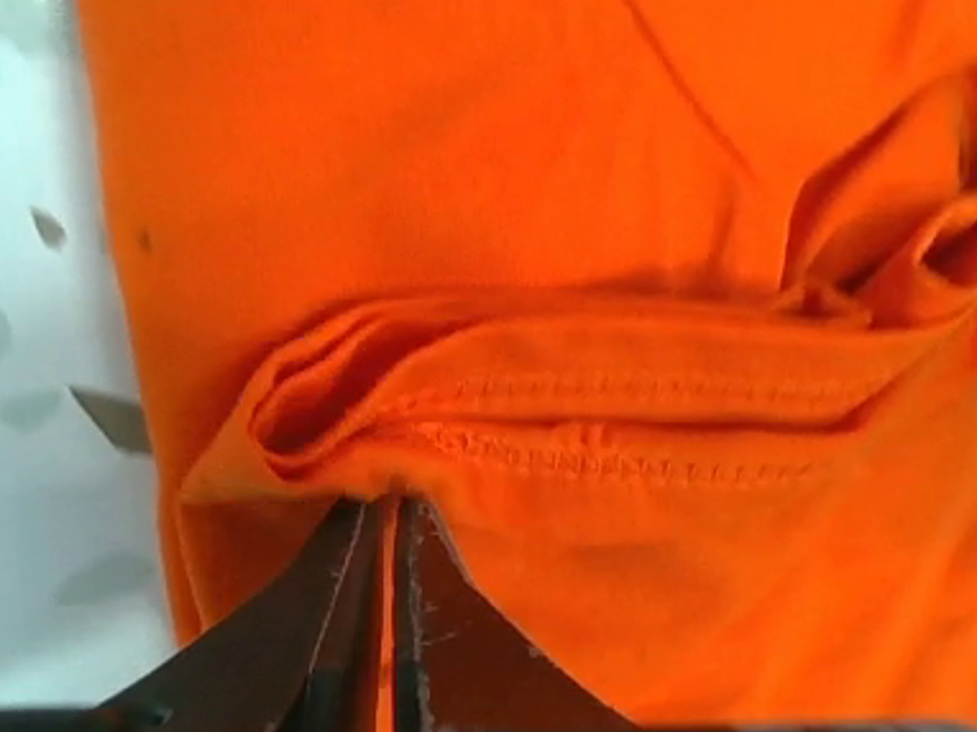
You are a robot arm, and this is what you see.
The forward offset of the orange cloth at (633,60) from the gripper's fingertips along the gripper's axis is 4.8 cm.
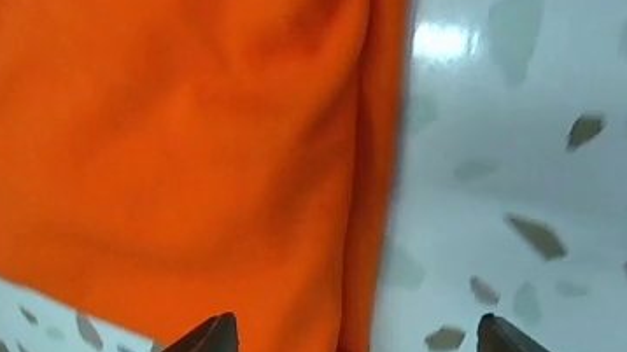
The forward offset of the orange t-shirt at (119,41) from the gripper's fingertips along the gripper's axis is 7.9 cm.
